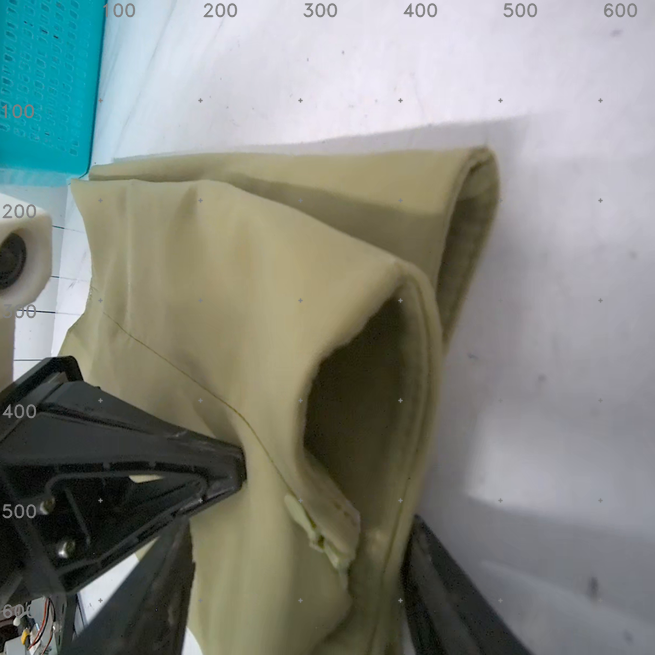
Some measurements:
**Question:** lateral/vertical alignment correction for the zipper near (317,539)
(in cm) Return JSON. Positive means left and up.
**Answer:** {"left_cm": -0.5, "up_cm": -0.2}

